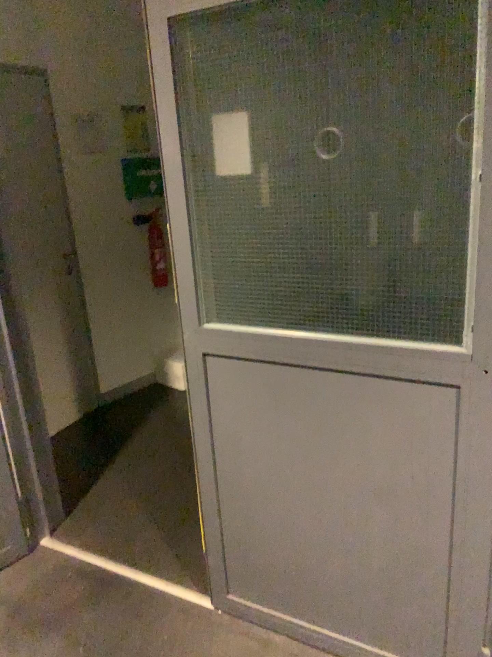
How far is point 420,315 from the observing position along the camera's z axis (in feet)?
4.23

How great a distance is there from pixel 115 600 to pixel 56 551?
41 cm

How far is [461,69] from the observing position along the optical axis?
1.10 meters

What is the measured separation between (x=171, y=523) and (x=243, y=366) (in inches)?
46.3

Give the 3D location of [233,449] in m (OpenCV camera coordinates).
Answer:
(-0.04, 0.38, 1.65)

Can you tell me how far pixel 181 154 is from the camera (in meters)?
1.45

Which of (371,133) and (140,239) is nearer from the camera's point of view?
(371,133)

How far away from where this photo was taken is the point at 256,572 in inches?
69.3

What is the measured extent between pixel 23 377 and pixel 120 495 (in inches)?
31.9

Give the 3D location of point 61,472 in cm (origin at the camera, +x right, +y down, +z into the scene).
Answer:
(-83, 68, 247)

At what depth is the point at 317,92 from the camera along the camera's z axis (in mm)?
1251

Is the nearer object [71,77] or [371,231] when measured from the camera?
[371,231]

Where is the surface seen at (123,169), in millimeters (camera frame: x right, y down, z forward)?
(-787, -979, 3535)

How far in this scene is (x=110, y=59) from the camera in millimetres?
3324

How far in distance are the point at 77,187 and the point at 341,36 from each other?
2410mm

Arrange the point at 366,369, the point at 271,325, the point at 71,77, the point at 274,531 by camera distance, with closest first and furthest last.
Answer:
1. the point at 366,369
2. the point at 271,325
3. the point at 274,531
4. the point at 71,77

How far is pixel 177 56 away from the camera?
1.39 metres

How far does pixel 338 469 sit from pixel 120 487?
5.06ft

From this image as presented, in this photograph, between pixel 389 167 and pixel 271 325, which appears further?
pixel 271 325

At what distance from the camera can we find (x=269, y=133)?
1.33m

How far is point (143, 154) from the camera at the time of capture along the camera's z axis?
3.62 metres

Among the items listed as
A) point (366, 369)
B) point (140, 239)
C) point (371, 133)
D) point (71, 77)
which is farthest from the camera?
point (140, 239)

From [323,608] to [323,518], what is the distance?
329mm
